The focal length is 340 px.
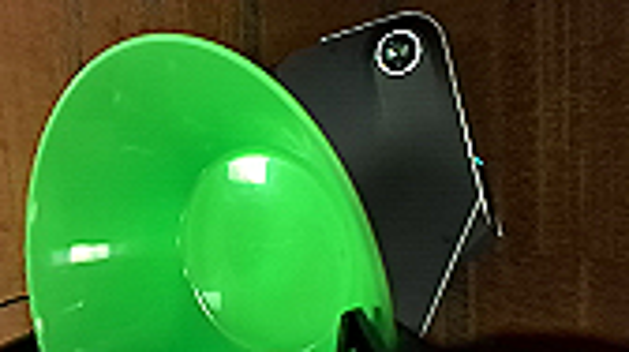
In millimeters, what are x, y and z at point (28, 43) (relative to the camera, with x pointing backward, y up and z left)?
(-1143, 450, 967)

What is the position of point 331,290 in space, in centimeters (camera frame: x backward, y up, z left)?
(-15.1, -5.1, -0.8)

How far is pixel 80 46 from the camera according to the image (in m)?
1.046

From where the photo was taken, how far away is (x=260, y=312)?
169mm

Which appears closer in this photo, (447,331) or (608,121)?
(608,121)

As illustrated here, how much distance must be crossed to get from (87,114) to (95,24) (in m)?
1.116

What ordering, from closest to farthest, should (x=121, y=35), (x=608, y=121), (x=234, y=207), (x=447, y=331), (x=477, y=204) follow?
(x=234, y=207), (x=477, y=204), (x=608, y=121), (x=447, y=331), (x=121, y=35)

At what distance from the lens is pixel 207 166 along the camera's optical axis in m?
0.184

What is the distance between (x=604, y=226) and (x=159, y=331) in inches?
28.00

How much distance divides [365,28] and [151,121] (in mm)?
362

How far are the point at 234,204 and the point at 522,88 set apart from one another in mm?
632

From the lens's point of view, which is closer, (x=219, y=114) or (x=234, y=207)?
(x=219, y=114)

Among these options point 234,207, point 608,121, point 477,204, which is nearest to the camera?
point 234,207

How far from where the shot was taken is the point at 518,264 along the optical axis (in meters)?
0.635

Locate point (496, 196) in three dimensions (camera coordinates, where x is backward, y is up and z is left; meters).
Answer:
(-0.645, -0.040, -0.348)

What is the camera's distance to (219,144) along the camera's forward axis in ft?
0.560

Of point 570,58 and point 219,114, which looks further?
point 570,58

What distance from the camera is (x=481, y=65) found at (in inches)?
24.97

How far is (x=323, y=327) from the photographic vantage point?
15.2 centimetres

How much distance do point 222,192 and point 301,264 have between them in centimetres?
5.7

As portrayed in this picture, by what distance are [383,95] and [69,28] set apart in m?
1.119

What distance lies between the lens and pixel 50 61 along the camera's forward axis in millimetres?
1107

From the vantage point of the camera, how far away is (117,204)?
164mm
